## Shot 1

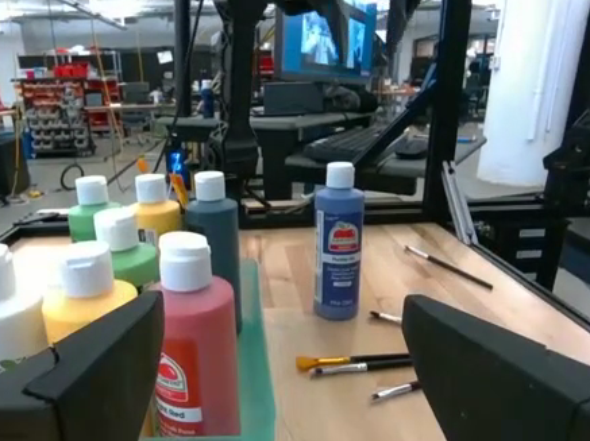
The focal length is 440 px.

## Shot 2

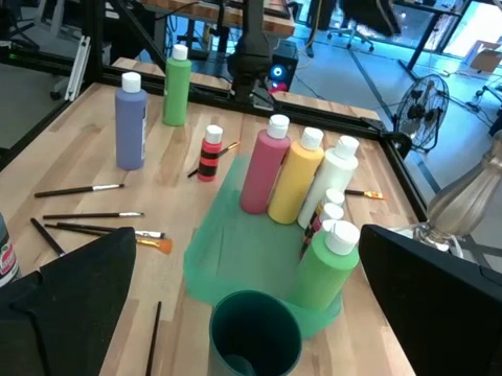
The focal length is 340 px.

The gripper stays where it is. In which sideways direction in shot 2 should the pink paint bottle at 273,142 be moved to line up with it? Left.
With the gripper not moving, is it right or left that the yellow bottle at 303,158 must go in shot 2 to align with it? Left.
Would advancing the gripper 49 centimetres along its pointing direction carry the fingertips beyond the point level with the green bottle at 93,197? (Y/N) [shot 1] Y.
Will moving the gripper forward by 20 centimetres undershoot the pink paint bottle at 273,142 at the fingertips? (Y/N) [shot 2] Y.
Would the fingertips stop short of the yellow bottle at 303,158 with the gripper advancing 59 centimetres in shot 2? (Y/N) N.
